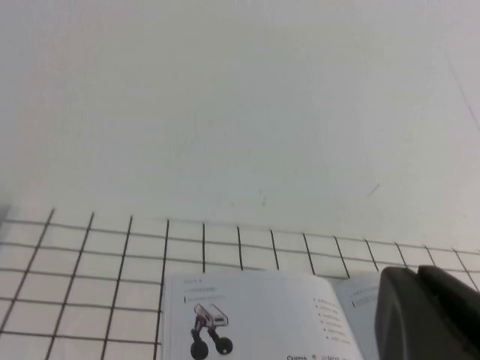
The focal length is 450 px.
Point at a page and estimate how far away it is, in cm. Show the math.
Pixel: (267, 315)
Edges: (163, 315), (343, 315)
Span in pixels = 343 − 163 = 180 px
Actual span ≈ 20.8 cm
Depth = focal length × actual span / span in pixels = 450 × 20.8 / 180 = 52.0 cm
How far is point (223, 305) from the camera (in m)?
0.505
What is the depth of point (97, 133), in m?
0.535
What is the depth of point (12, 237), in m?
0.528
